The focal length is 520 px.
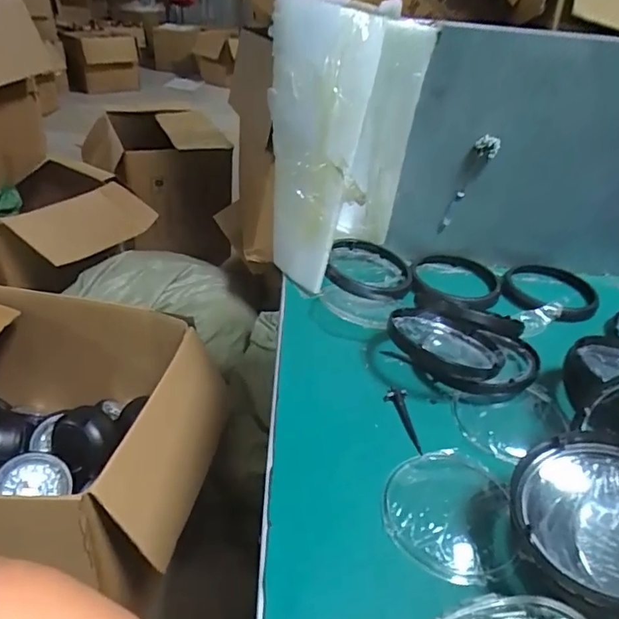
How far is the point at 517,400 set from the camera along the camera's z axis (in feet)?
1.89

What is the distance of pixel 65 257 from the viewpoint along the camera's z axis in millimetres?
1633

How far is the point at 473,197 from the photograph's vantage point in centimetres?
78.0

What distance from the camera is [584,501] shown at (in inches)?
16.72

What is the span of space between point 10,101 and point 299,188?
1.24 meters

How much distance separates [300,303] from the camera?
2.441 feet

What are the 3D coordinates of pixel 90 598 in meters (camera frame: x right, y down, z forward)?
(-0.125, 0.166, 0.296)

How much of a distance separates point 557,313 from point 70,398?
1076 millimetres

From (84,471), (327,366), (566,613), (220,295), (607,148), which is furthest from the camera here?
(220,295)

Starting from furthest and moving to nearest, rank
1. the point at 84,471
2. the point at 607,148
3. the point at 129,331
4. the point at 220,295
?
the point at 220,295, the point at 129,331, the point at 84,471, the point at 607,148

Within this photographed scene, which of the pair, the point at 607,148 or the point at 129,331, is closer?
the point at 607,148

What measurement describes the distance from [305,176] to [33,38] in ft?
3.93

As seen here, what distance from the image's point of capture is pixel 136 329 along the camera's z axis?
1116 mm

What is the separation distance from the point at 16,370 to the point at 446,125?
1083 mm

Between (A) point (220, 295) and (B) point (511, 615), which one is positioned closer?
(B) point (511, 615)

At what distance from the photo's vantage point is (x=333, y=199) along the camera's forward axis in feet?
2.20

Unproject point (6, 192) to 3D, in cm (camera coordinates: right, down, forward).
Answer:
(-89.8, -34.5, 154.1)

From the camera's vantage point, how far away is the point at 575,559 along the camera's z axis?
40.8cm

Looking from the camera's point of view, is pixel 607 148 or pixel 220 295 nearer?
pixel 607 148

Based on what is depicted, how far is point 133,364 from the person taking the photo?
1170 mm

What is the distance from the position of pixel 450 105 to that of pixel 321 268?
28.4 centimetres

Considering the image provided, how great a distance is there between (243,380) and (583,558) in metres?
1.01

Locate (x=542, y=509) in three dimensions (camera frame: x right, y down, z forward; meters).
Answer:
(0.193, 0.165, 0.427)
